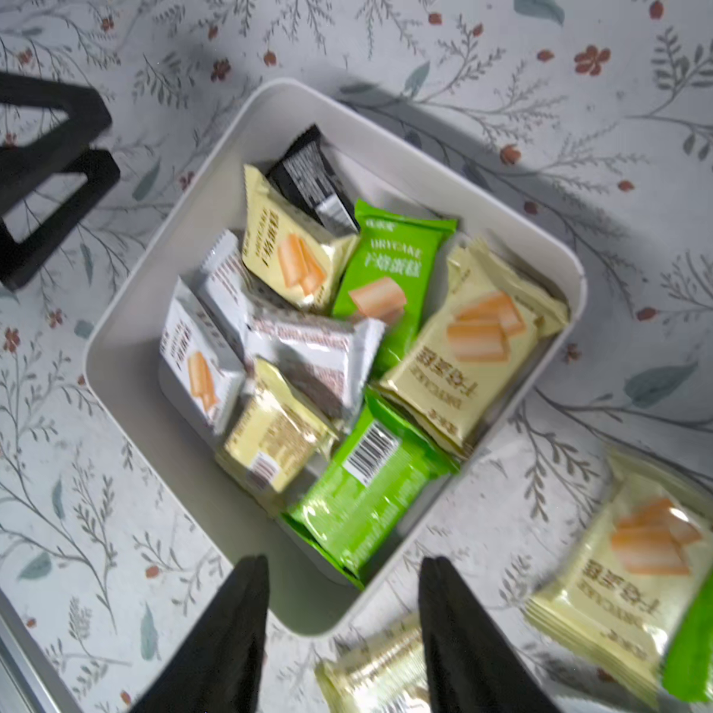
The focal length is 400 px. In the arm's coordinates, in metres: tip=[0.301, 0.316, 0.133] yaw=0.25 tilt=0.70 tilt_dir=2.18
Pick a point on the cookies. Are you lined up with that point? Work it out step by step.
Cookies: pixel (319, 358)
Spot straight below the gripper: (405, 507)
Error right in the image ≈ -0.040 m
Error up in the image ≈ 0.063 m
Image right, in the arm's axes = (cos(yaw), sin(yaw)) = (cos(0.25), sin(0.25)) = (0.969, 0.247)
Image up, in the arm's axes = (-sin(yaw), cos(yaw)) = (-0.247, 0.969)
Move = error right × image right + error up × image up = -0.040 × (0.969, 0.247) + 0.063 × (-0.247, 0.969) = (-0.054, 0.051) m
New position = tip + move = (0.301, 0.316) + (-0.054, 0.051) = (0.247, 0.367) m
Distance to move = √((-0.054)² + 0.051²) = 0.074 m
Lined up (within 0.02 m)? 0.074 ≥ 0.02, so no
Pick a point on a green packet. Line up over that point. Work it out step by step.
Green packet: pixel (362, 488)
Spot straight below the gripper: (405, 507)
Error right in the image ≈ -0.019 m
Error up in the image ≈ 0.007 m
Image right, in the arm's axes = (cos(yaw), sin(yaw)) = (cos(0.25), sin(0.25)) = (0.969, 0.247)
Image up, in the arm's axes = (-sin(yaw), cos(yaw)) = (-0.247, 0.969)
Move = error right × image right + error up × image up = -0.019 × (0.969, 0.247) + 0.007 × (-0.247, 0.969) = (-0.020, 0.002) m
New position = tip + move = (0.301, 0.316) + (-0.020, 0.002) = (0.281, 0.318) m
Distance to move = √((-0.020)² + 0.002²) = 0.02010 m
Lined up before moving (within 0.02 m)? 0.02010 ≥ 0.02, so no
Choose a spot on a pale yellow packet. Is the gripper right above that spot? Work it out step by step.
Pale yellow packet: pixel (640, 556)
Spot straight below the gripper: (405, 507)
Error right in the image ≈ 0.096 m
Error up in the image ≈ -0.017 m
Image right, in the arm's axes = (cos(yaw), sin(yaw)) = (cos(0.25), sin(0.25)) = (0.969, 0.247)
Image up, in the arm's axes = (-sin(yaw), cos(yaw)) = (-0.247, 0.969)
Move = error right × image right + error up × image up = 0.096 × (0.969, 0.247) + (-0.017) × (-0.247, 0.969) = (0.097, 0.007) m
New position = tip + move = (0.301, 0.316) + (0.097, 0.007) = (0.398, 0.323) m
Distance to move = √(0.097² + 0.007²) = 0.097 m
Lined up (within 0.02 m)? 0.097 ≥ 0.02, so no
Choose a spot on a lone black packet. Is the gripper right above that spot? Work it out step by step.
Lone black packet: pixel (310, 176)
Spot straight below the gripper: (405, 507)
Error right in the image ≈ -0.053 m
Error up in the image ≈ 0.166 m
Image right, in the arm's axes = (cos(yaw), sin(yaw)) = (cos(0.25), sin(0.25)) = (0.969, 0.247)
Image up, in the arm's axes = (-sin(yaw), cos(yaw)) = (-0.247, 0.969)
Move = error right × image right + error up × image up = -0.053 × (0.969, 0.247) + 0.166 × (-0.247, 0.969) = (-0.092, 0.148) m
New position = tip + move = (0.301, 0.316) + (-0.092, 0.148) = (0.209, 0.464) m
Distance to move = √((-0.092)² + 0.148²) = 0.174 m
Lined up (within 0.02 m)? 0.174 ≥ 0.02, so no
